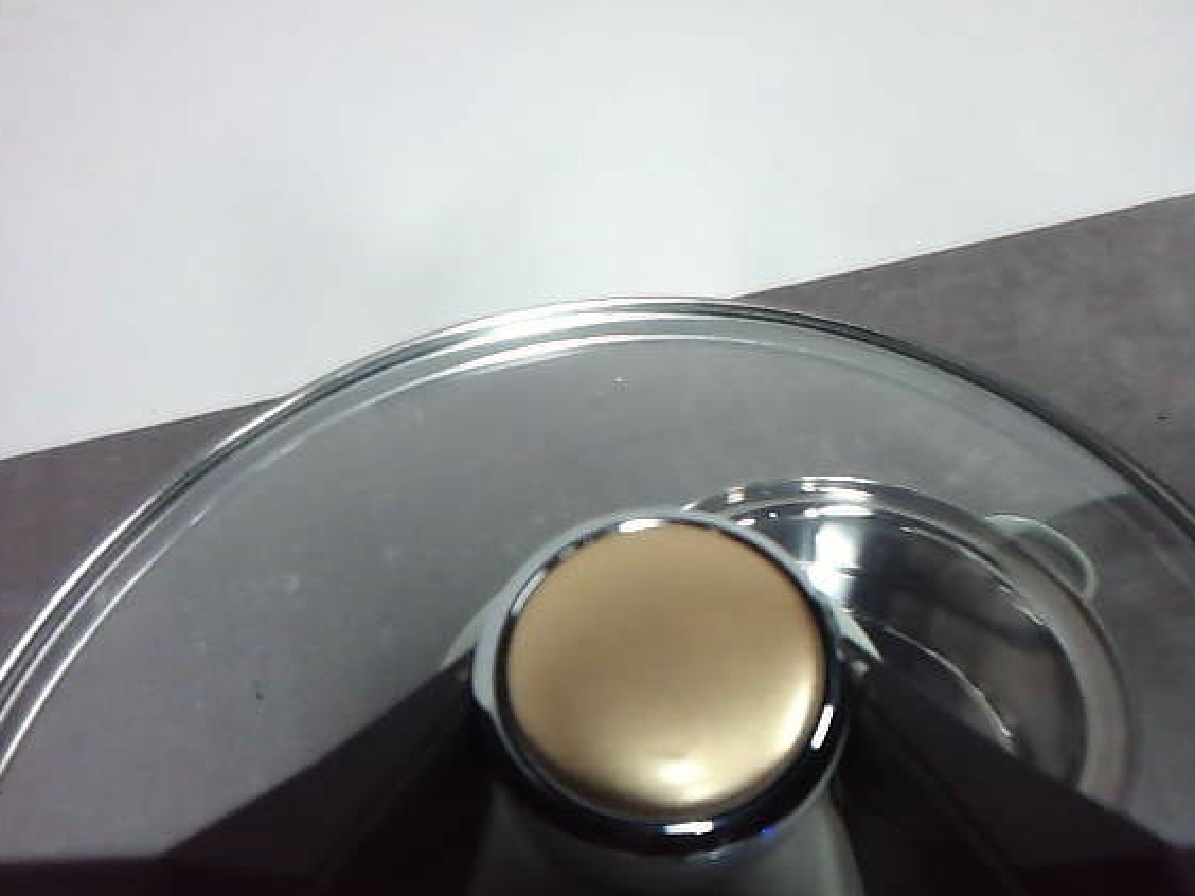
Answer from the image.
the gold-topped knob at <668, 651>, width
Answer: 0.034 m.
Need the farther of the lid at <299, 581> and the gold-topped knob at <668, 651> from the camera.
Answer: The lid.
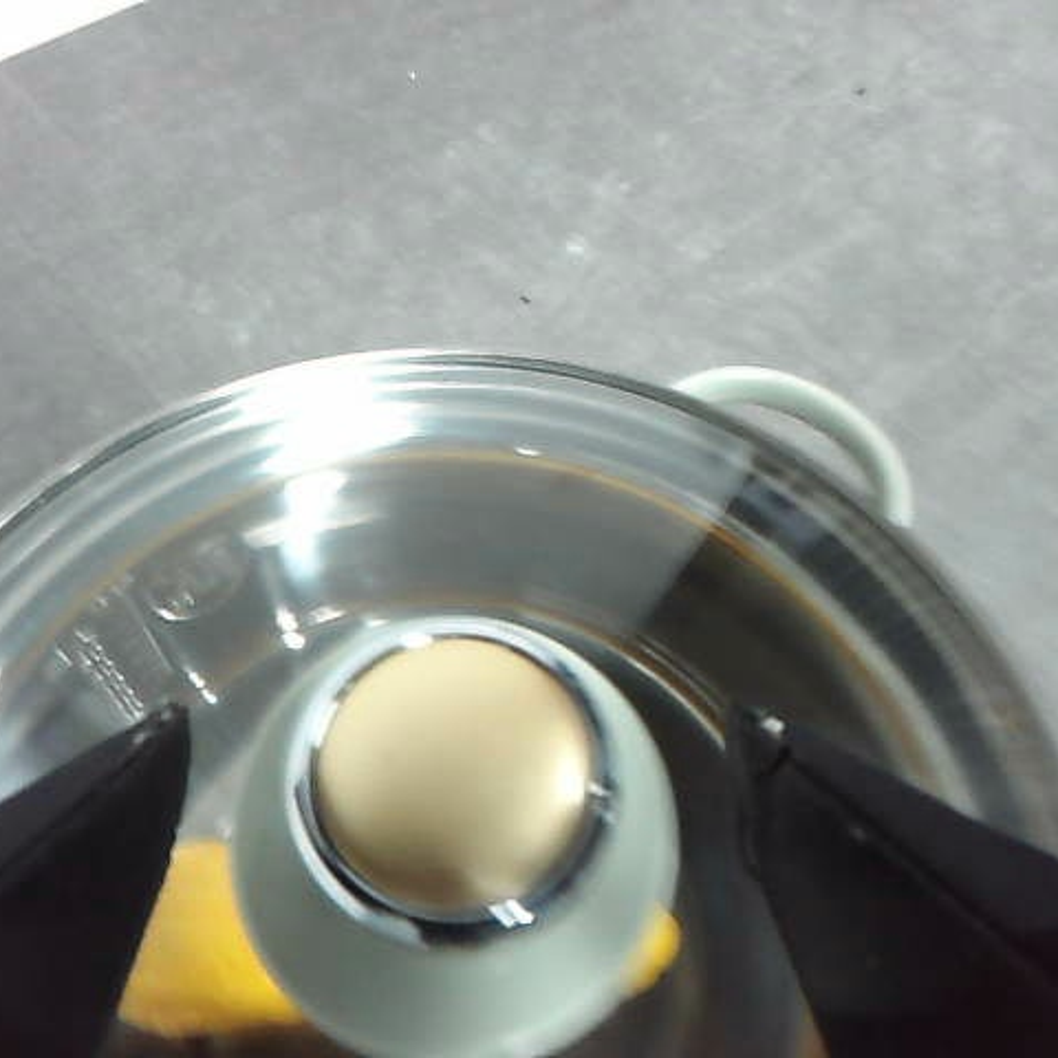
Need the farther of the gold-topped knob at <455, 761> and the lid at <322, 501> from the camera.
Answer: The lid.
